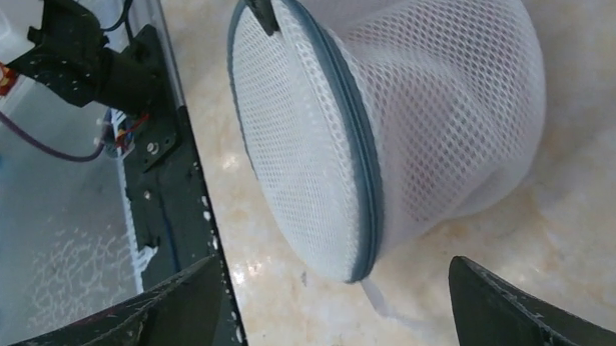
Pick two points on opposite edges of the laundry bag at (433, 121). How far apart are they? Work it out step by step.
Real size ~ 17.7 cm
Edge pixels: (244, 142), (544, 110)
Size in pixels = sqrt((544 - 244)**2 + (142 - 110)**2) = 302 px
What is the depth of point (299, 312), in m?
0.354
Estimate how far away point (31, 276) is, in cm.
61.4
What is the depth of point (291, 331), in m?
0.355
